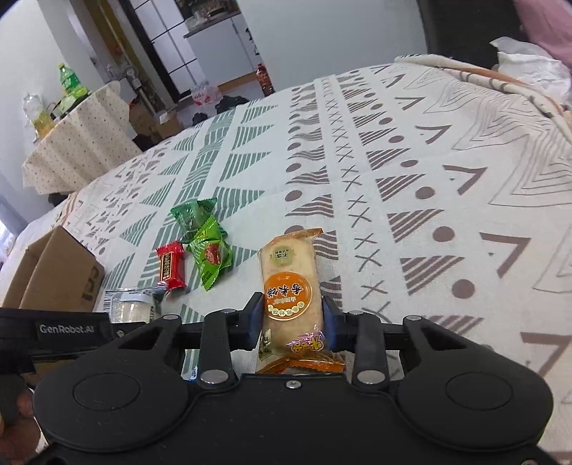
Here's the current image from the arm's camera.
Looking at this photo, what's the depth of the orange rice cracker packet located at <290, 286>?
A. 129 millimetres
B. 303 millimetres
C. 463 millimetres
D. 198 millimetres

A.

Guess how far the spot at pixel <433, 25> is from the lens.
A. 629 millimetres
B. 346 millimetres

B.

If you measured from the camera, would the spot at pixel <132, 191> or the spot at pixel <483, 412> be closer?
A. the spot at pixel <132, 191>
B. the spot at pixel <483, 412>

B.

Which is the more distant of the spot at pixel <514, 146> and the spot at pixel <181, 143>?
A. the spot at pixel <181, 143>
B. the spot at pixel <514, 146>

A.

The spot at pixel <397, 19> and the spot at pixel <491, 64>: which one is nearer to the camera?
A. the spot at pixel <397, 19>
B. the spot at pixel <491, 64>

B.

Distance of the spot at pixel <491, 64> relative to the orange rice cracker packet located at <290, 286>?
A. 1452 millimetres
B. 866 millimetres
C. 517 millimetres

C.

